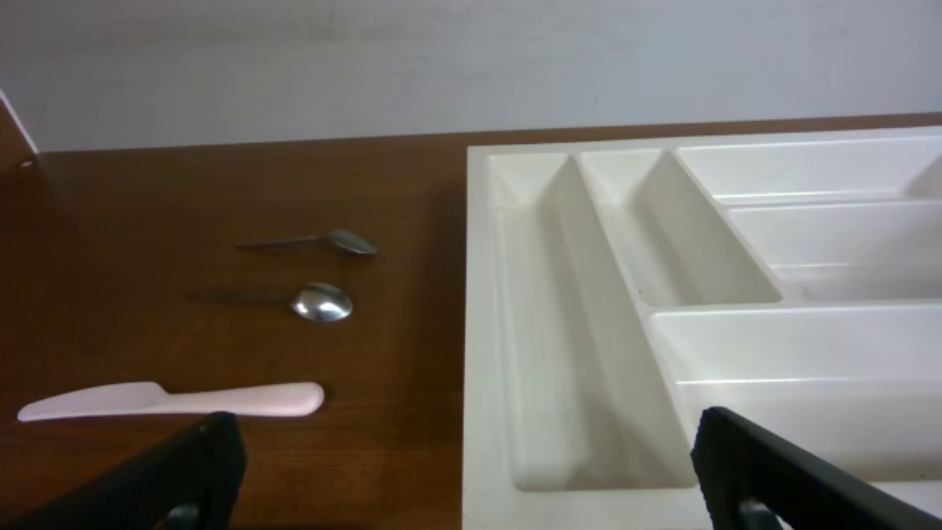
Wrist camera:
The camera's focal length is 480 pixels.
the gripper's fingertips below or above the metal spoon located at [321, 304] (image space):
below
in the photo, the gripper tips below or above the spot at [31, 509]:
above
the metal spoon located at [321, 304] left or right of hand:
left
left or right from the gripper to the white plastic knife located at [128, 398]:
left
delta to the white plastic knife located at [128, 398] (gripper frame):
20.2 cm to the left, 12.1 cm down, 14.5 cm forward
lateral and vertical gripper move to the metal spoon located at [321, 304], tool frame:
10.3 cm to the left, 9.5 cm down
